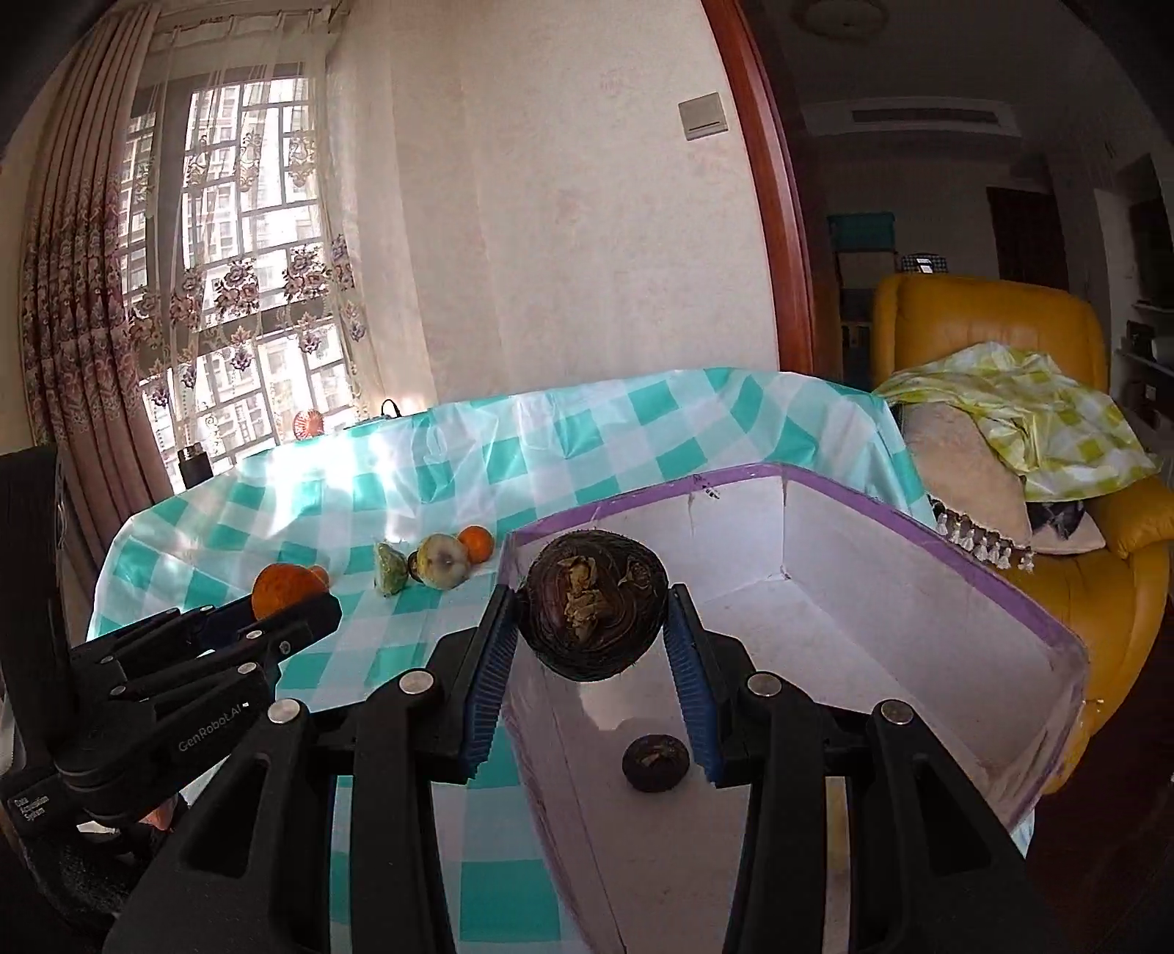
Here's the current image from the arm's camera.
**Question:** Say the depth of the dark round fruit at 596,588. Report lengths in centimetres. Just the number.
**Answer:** 11.0

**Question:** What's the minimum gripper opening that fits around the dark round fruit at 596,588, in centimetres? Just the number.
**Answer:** 3.7

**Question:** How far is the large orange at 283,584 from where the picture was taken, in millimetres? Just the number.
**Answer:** 157

